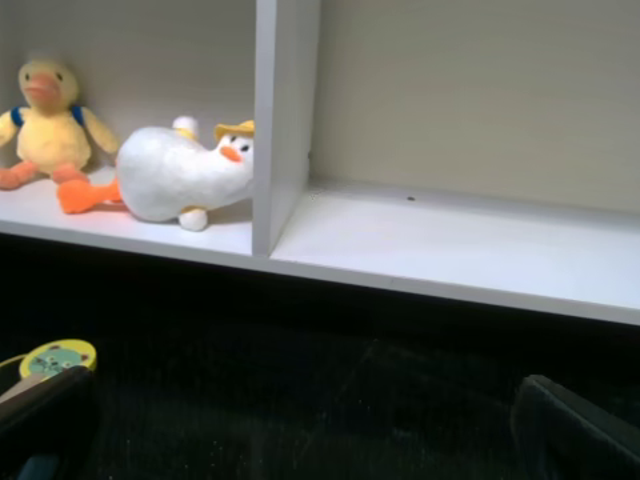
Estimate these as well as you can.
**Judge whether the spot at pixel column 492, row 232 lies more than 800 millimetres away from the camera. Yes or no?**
no

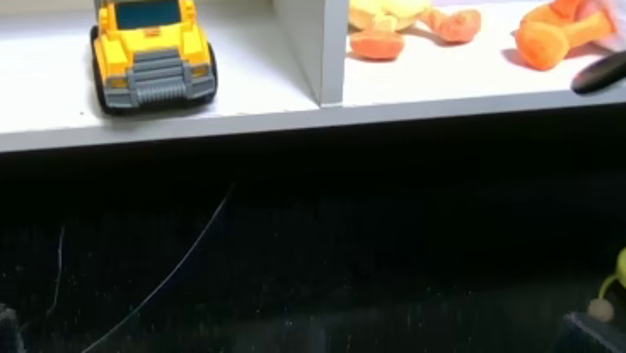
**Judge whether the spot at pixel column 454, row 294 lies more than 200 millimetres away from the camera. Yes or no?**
yes

